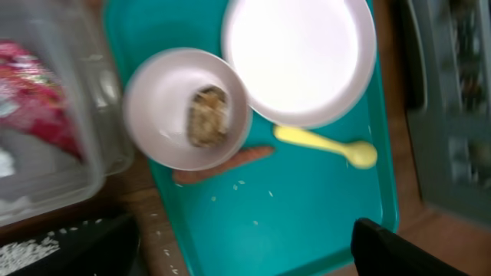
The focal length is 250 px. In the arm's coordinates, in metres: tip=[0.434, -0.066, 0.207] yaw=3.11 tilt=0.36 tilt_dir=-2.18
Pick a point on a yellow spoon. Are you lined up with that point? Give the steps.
Yellow spoon: pixel (358, 152)
Where the gripper would land: (211, 143)
Offset right in the image ≈ 0.198 m
Offset up in the image ≈ -0.020 m
Image right, in the arm's axes = (cos(yaw), sin(yaw)) = (cos(3.11), sin(3.11)) = (-1.000, 0.032)
Image up, in the arm's axes = (-sin(yaw), cos(yaw)) = (-0.032, -1.000)
Move = offset right × image right + offset up × image up = 0.198 × (-1.000, 0.032) + (-0.020) × (-0.032, -1.000) = (-0.197, 0.026) m
Target = tip + move = (0.434, -0.066) + (-0.197, 0.026) = (0.237, -0.040) m
Length of the move = √((-0.197)² + 0.026²) = 0.199 m
Lined up (within 0.02 m)? 0.199 ≥ 0.02, so no
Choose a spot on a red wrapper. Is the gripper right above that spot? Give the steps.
Red wrapper: pixel (33, 104)
Where the gripper would land: (211, 143)
Offset right in the image ≈ -0.172 m
Offset up in the image ≈ 0.041 m
Image right, in the arm's axes = (cos(yaw), sin(yaw)) = (cos(3.11), sin(3.11)) = (-1.000, 0.032)
Image up, in the arm's axes = (-sin(yaw), cos(yaw)) = (-0.032, -1.000)
Move = offset right × image right + offset up × image up = -0.172 × (-1.000, 0.032) + 0.041 × (-0.032, -1.000) = (0.171, -0.047) m
Target = tip + move = (0.434, -0.066) + (0.171, -0.047) = (0.605, -0.113) m
Length of the move = √(0.171² + (-0.047)²) = 0.177 m
Lined up (within 0.02 m)? 0.177 ≥ 0.02, so no
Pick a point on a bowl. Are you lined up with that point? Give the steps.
Bowl: pixel (181, 71)
Where the gripper would land: (211, 143)
Offset right in the image ≈ -0.030 m
Offset up in the image ≈ 0.076 m
Image right, in the arm's axes = (cos(yaw), sin(yaw)) = (cos(3.11), sin(3.11)) = (-1.000, 0.032)
Image up, in the arm's axes = (-sin(yaw), cos(yaw)) = (-0.032, -1.000)
Move = offset right × image right + offset up × image up = -0.030 × (-1.000, 0.032) + 0.076 × (-0.032, -1.000) = (0.028, -0.077) m
Target = tip + move = (0.434, -0.066) + (0.028, -0.077) = (0.462, -0.143) m
Length of the move = √(0.028² + (-0.077)²) = 0.082 m
Lined up (within 0.02 m)? 0.082 ≥ 0.02, so no
